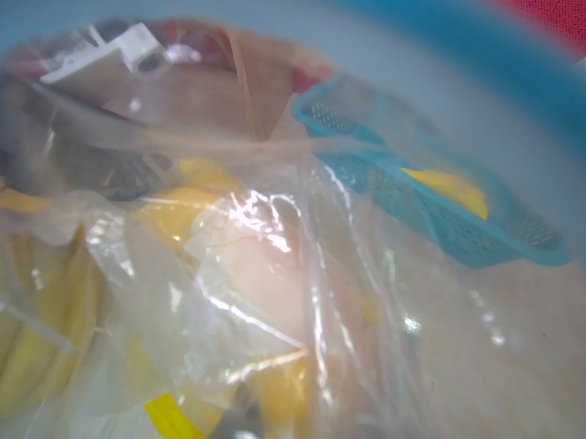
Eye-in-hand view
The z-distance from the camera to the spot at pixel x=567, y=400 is two hundred thirty-seven millimetres.
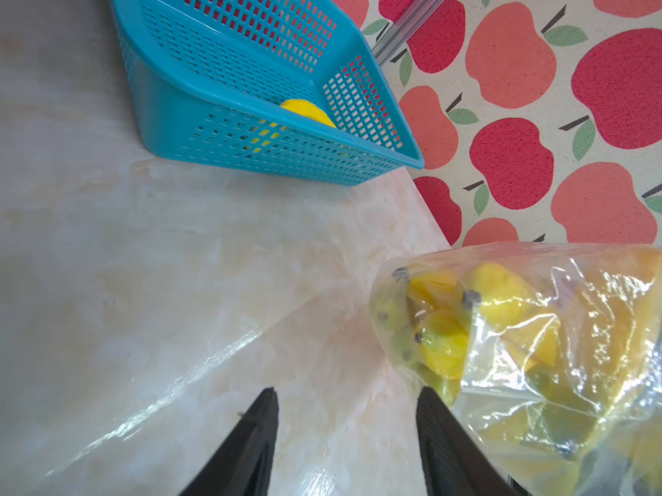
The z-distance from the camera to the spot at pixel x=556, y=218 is five hundred fifty-three millimetres.
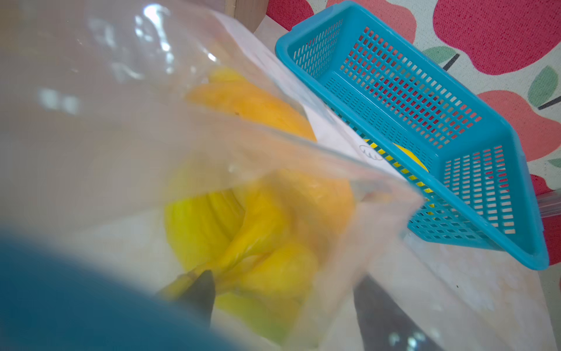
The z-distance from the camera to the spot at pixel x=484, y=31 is three hundred forty-one millimetres.
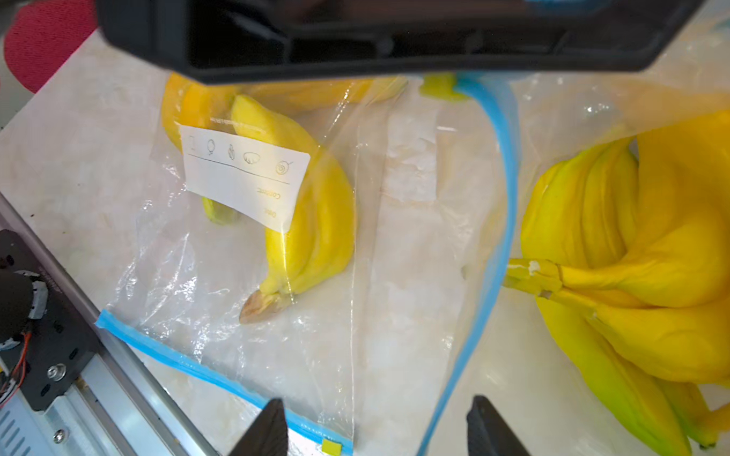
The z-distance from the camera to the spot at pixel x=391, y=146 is three hundred thirty-seven millimetres.
